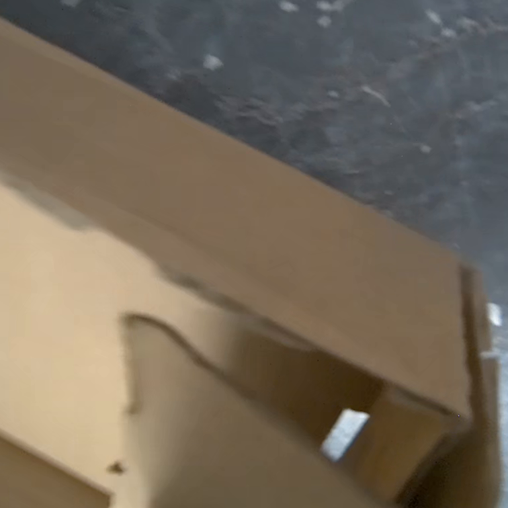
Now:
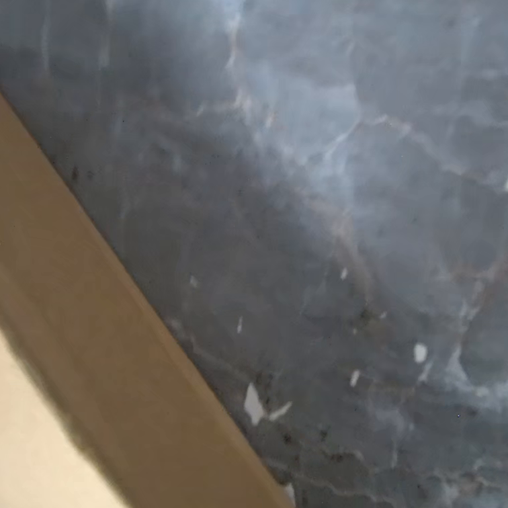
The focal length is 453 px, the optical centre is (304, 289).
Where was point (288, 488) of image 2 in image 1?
out of view
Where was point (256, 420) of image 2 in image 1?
out of view
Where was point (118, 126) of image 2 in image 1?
out of view
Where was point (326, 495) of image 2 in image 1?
out of view
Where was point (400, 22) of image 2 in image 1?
out of view
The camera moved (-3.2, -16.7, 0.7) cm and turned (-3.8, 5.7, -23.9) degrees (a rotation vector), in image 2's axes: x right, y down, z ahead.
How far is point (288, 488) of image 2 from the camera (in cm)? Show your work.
Same point in image 1: out of view, so can't triangulate
Estimated depth ≈ 11.7 cm
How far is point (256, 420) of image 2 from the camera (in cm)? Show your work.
Same point in image 1: out of view, so can't triangulate
Estimated depth ≈ 11.3 cm
